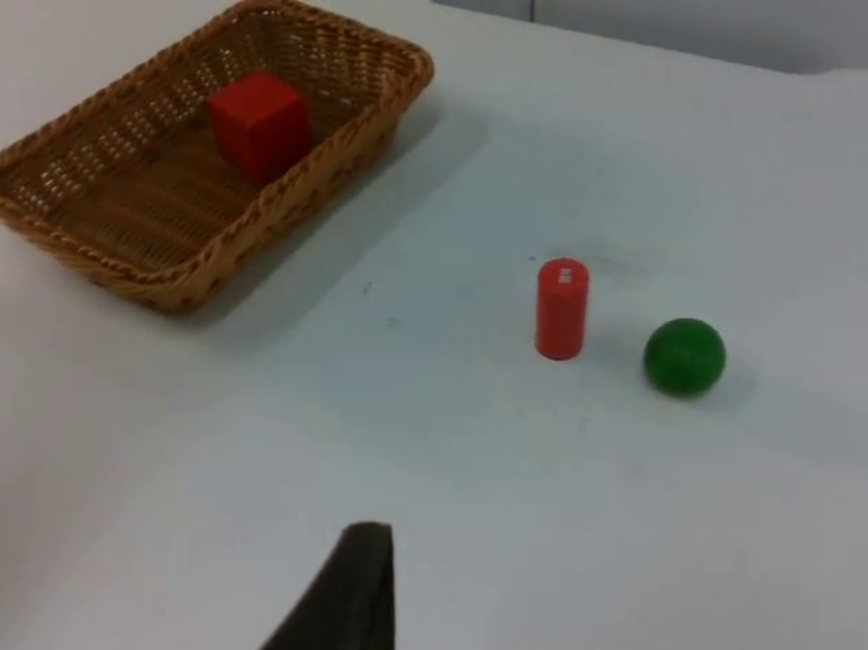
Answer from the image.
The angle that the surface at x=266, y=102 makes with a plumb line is 87 deg.
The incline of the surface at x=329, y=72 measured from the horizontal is 74 deg.
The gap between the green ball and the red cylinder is 36mm.
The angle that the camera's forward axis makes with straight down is 43 deg.
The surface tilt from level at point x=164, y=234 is 1 deg.
